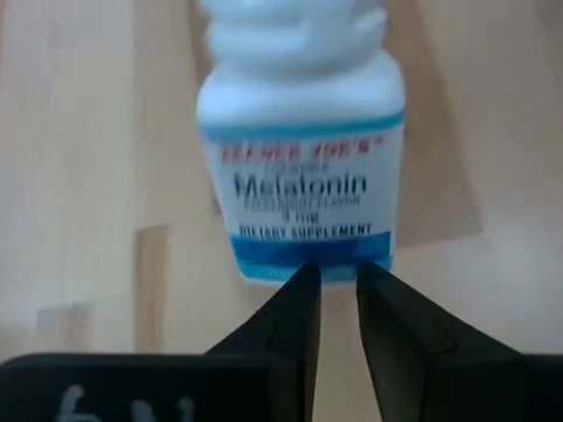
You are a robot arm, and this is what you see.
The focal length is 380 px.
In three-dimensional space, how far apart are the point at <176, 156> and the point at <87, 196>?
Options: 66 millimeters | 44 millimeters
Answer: 44 millimeters
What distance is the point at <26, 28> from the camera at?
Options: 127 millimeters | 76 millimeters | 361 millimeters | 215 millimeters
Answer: 215 millimeters
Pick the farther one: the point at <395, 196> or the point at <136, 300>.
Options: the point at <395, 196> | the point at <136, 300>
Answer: the point at <136, 300>
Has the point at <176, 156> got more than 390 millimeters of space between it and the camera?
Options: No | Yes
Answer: No
